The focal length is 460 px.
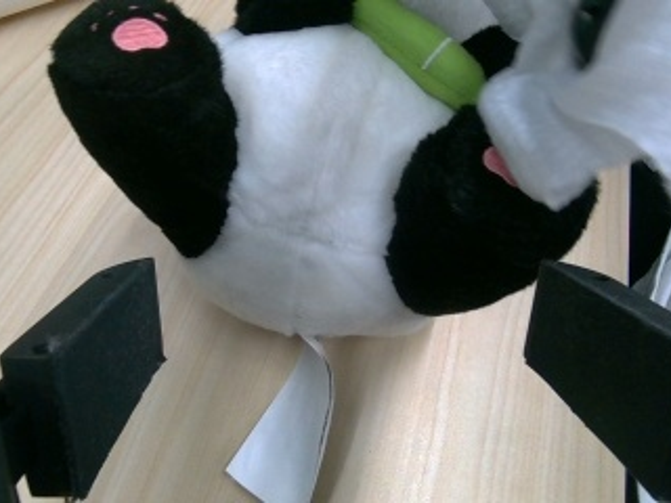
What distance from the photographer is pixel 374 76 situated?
147 millimetres

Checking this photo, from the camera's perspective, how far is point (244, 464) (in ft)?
0.614

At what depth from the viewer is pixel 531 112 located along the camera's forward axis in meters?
0.102

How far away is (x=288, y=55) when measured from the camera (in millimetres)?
144

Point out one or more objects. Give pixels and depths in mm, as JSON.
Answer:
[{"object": "panda", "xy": [321, 210], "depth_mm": 144}]

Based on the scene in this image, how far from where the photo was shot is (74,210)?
23.0 centimetres

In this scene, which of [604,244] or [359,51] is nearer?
[359,51]

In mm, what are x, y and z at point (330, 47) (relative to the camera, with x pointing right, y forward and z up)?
(-2, 147, 66)

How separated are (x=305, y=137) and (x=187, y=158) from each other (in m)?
0.036

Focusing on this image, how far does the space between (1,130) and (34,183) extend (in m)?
0.045

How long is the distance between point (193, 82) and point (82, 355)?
82mm

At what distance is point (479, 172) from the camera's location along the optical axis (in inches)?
4.67

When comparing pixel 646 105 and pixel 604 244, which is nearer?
pixel 646 105

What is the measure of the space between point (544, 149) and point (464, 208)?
0.082 feet

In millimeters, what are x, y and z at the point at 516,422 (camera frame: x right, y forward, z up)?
(80, 208, -76)

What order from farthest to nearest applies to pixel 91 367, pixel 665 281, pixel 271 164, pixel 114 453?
1. pixel 665 281
2. pixel 114 453
3. pixel 271 164
4. pixel 91 367

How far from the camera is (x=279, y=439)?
194mm

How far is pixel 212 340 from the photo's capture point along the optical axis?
209 millimetres
